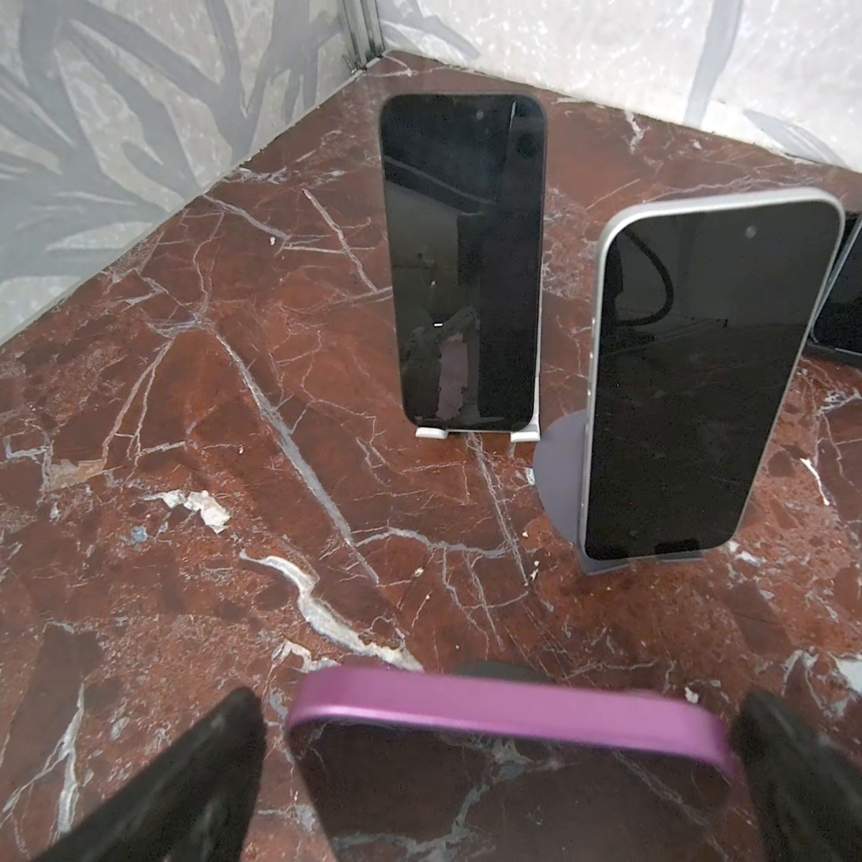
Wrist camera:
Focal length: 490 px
> Dragging the mouse pointer from the silver phone at pixel (695, 381) to the black phone at pixel (463, 261) in this image, which way would it move, right or left?
(1) right
(2) left
(2)
> If the image's left-right axis were kept as is, which side of the black phone at pixel (463, 261) would the silver phone at pixel (695, 381) be on: left or right?
(1) right
(2) left
(1)
